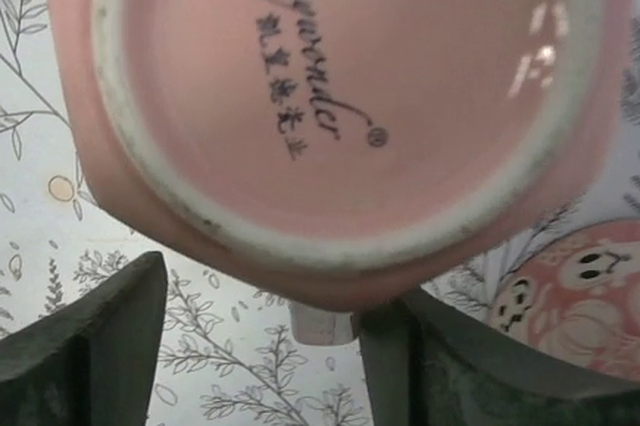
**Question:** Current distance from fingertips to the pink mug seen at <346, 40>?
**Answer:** 8.7 centimetres.

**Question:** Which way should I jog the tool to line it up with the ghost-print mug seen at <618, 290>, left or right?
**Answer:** Right.

